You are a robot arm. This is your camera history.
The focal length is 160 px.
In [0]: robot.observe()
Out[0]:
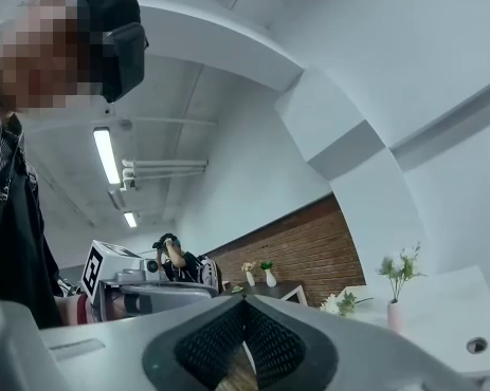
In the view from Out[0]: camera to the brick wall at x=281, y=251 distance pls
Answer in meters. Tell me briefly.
Looks like 1.69 m.
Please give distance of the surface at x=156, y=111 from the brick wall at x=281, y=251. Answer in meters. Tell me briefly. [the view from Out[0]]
About 2.42 m.
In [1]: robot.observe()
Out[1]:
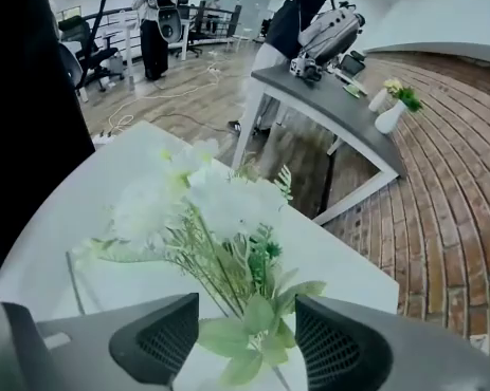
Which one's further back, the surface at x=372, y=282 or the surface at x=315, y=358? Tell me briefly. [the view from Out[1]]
I think the surface at x=372, y=282.
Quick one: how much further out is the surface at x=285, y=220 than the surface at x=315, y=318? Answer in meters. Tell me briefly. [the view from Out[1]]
It's 0.24 m deeper.
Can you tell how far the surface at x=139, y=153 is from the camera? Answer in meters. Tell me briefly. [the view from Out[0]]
The surface at x=139, y=153 sits about 2.53 m away.
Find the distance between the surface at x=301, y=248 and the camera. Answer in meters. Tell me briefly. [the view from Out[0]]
Estimated at 1.46 m.
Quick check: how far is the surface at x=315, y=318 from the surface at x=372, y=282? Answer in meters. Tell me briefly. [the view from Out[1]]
Around 0.34 m.
